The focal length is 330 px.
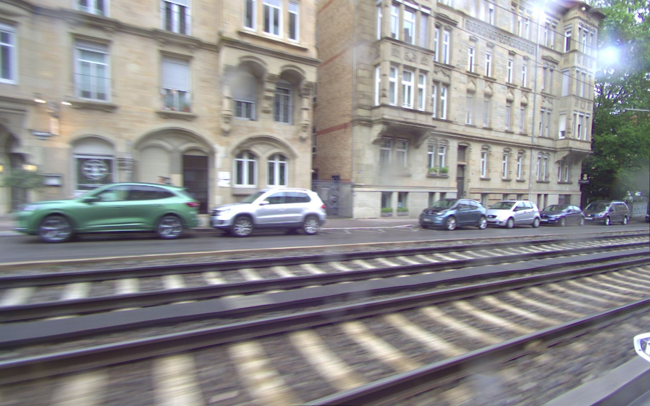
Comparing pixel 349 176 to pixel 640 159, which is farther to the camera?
pixel 640 159

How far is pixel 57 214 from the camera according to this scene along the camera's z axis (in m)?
8.71

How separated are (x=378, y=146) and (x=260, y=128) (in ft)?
24.7

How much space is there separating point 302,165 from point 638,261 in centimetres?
1322

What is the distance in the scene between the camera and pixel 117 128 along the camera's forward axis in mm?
13126

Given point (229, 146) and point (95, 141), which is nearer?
point (95, 141)

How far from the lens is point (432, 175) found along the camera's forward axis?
2218cm

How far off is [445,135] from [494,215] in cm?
638

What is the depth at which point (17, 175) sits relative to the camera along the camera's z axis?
428 inches

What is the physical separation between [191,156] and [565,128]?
30.2 metres

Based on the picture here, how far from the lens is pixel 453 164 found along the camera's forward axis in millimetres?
23119

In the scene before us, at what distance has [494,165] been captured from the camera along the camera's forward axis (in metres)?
25.6

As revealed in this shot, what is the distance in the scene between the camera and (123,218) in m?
9.42

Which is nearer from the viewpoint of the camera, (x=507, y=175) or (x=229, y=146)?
(x=229, y=146)

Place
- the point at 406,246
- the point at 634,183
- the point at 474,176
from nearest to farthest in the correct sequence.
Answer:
the point at 406,246 < the point at 474,176 < the point at 634,183

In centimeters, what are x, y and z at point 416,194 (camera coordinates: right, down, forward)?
(570, -70, 2142)

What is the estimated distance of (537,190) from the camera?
28488mm

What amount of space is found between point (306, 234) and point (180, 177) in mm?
6816

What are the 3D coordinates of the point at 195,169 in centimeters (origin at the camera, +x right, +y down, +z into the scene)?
(-604, -160, 1526)

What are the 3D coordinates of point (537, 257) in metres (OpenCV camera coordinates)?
(4.94, 1.17, 7.85)

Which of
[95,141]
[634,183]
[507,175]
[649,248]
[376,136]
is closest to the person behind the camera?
[649,248]

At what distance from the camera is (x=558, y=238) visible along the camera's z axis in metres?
12.6

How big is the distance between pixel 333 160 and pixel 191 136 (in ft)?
29.4
